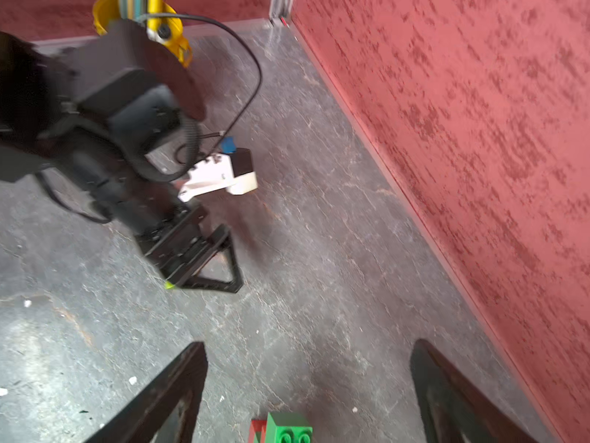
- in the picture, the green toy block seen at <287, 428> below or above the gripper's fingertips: Below
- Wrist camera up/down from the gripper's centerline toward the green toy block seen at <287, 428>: Down
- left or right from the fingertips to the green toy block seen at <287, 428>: Left
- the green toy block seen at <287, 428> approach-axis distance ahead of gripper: 1.9 inches
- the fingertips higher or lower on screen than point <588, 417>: Higher
